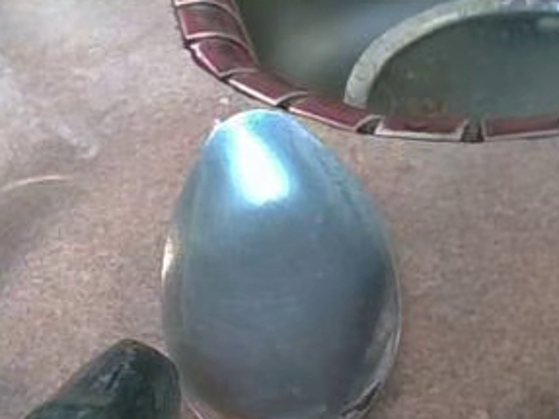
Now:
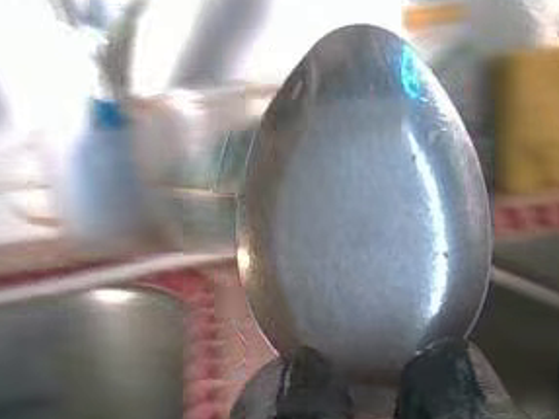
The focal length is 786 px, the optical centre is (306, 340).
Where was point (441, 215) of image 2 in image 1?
out of view
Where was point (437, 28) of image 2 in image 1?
out of view
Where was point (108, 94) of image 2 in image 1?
out of view
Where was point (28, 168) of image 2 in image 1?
out of view
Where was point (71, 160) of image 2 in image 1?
out of view
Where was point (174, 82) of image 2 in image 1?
out of view
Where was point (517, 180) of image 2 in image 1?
out of view
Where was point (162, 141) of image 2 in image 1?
out of view
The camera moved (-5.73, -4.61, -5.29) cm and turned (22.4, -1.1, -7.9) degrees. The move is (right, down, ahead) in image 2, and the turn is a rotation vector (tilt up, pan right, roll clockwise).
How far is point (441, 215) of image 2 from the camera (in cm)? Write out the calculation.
Match in image 1: out of view, so can't triangulate
Depth by eye ≈ 10.7 cm
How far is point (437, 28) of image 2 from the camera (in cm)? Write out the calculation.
Match in image 1: out of view, so can't triangulate
Depth by eye ≈ 43.1 cm
